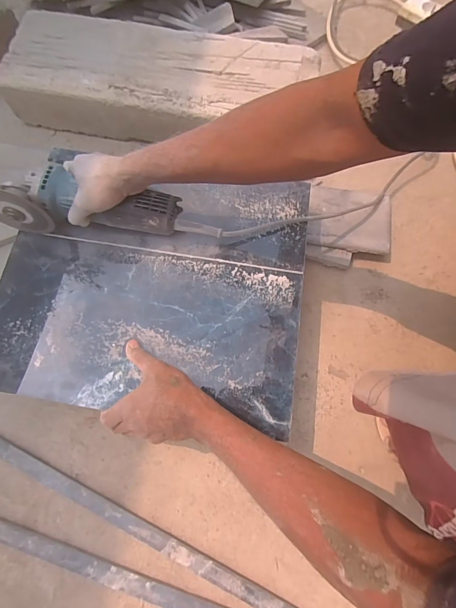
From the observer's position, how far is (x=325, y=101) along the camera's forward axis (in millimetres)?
298

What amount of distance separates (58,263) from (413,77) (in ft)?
1.514

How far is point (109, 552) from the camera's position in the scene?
1.568 feet

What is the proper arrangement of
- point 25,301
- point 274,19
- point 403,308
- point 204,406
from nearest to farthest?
point 204,406
point 25,301
point 403,308
point 274,19

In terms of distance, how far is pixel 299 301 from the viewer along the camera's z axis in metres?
0.492

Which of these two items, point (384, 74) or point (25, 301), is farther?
point (25, 301)

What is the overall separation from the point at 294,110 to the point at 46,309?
0.398 metres

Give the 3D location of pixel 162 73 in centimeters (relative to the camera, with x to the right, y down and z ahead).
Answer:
(-12.3, -42.9, 62.4)

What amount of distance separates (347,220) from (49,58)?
24.98 inches

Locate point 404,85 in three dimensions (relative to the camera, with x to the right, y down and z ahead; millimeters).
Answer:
(121, -151, 242)

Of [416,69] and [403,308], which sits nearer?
[416,69]

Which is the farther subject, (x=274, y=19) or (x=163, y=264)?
(x=274, y=19)

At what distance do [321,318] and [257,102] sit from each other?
1.207 feet

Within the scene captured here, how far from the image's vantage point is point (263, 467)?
0.328 metres

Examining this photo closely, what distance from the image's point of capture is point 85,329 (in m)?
0.461

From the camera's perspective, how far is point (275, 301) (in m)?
0.491

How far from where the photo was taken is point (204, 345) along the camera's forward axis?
0.464 metres

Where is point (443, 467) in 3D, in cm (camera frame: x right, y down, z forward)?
(12.3, 9.4, 20.3)

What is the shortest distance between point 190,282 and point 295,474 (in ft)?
0.937

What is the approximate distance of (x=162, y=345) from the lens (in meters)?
0.461

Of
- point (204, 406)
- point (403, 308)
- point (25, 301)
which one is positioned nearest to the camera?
point (204, 406)

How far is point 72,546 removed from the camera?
47.5cm

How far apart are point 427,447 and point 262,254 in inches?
13.79
